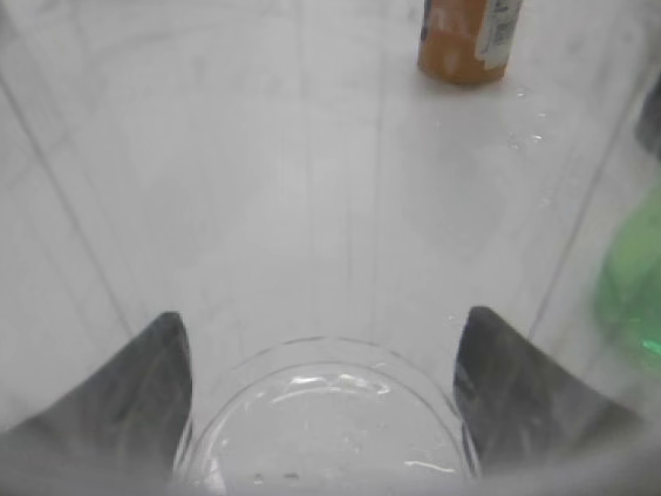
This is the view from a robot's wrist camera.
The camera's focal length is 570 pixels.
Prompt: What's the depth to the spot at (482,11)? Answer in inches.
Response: Around 11.8 in.

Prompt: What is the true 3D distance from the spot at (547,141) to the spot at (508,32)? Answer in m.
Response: Around 0.079 m.

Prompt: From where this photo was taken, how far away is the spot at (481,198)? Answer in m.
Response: Around 0.242 m.

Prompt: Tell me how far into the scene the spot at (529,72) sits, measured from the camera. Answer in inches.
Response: Around 12.0 in.

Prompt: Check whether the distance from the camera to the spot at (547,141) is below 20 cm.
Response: No.

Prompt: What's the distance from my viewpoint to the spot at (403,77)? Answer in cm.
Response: Around 30.8 cm.

